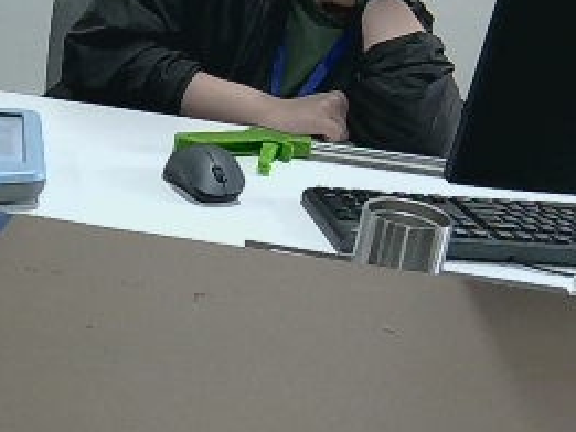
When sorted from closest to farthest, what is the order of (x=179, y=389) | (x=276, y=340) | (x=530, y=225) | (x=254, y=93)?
(x=179, y=389) → (x=276, y=340) → (x=530, y=225) → (x=254, y=93)

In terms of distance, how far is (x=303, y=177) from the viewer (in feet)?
3.679

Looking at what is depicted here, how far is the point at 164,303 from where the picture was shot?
1.723 feet

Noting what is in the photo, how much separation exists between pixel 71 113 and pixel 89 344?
79.0 cm

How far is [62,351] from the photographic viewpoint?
458mm

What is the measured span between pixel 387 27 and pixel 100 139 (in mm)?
392

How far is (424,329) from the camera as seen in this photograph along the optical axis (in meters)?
0.550

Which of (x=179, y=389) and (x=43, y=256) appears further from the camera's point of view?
(x=43, y=256)

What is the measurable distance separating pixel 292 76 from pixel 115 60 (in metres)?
0.240

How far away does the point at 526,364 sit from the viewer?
0.530 metres

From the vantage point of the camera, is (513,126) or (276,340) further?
(513,126)

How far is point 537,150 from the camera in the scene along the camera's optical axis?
69.2cm

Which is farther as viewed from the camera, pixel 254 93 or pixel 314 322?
pixel 254 93

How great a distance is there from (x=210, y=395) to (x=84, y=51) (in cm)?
96.4

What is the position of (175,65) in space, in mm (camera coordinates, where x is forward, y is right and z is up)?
(1313, -144, 193)

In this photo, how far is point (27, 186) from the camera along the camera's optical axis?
2.926 feet

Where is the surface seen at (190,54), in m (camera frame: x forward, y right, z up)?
(1.365, -0.129, 0.214)

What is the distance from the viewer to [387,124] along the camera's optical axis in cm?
123.8

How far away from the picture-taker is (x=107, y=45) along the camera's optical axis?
1.323 metres

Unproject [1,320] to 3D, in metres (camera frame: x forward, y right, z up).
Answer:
(0.475, -0.137, -0.050)

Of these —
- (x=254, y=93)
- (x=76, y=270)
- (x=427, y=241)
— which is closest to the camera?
(x=76, y=270)

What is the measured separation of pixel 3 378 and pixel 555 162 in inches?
16.36

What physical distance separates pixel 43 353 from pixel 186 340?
0.236 ft
